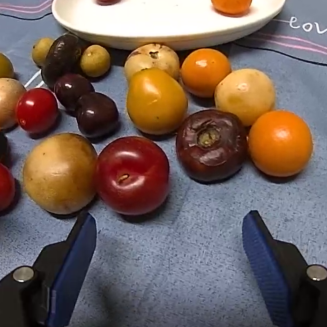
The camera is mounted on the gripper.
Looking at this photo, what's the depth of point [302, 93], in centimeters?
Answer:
19.8 centimeters
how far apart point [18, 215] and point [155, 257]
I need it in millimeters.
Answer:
86 millimeters
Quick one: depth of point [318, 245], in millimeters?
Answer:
133 millimeters
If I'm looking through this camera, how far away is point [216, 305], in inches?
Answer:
4.8 inches
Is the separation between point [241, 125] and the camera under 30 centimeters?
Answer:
Yep
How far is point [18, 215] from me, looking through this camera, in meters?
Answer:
0.155 meters
